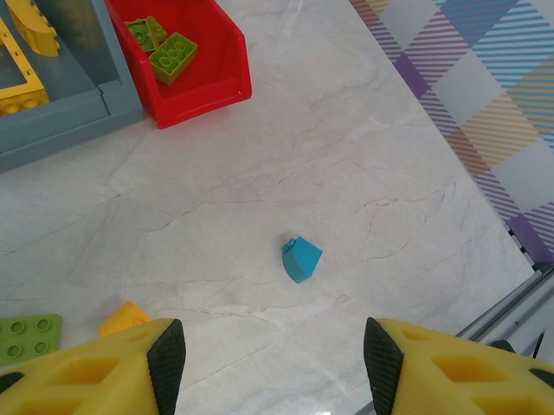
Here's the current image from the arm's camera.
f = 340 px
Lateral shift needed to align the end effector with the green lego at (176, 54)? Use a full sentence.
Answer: I need to move sideways to line up with the green lego at (176, 54), and the move is 11.2 centimetres left.
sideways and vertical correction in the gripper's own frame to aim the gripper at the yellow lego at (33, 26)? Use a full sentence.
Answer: The sideways and vertical offset from the gripper's axis to the yellow lego at (33, 26) is 23.8 centimetres left and 8.9 centimetres up.
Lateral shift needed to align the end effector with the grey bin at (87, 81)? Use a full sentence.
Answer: I need to move sideways to line up with the grey bin at (87, 81), and the move is 19.9 centimetres left.
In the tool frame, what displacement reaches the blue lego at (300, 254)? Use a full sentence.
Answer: The hand-frame displacement from the fingertips to the blue lego at (300, 254) is 2.8 centimetres right, 11.3 centimetres down and 21.0 centimetres forward.
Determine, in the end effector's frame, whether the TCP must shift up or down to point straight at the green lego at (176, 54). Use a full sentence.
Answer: To aim directly at the green lego at (176, 54), the end effector must shift, in its own frame, up.
